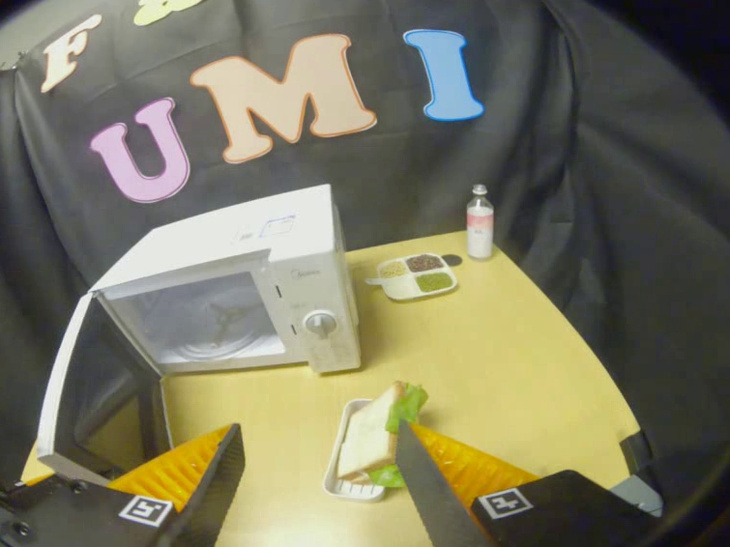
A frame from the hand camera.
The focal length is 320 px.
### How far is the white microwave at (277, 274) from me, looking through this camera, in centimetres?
Its depth is about 36.1 cm.

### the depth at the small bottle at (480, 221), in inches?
I'd estimate 26.2 in.

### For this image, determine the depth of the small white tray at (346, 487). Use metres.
About 0.287 m from the camera.

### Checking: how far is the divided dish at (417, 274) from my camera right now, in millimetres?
About 689 mm.

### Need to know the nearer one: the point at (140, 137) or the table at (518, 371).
It looks like the table at (518, 371) is nearer.

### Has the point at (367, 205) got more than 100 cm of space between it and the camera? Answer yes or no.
no

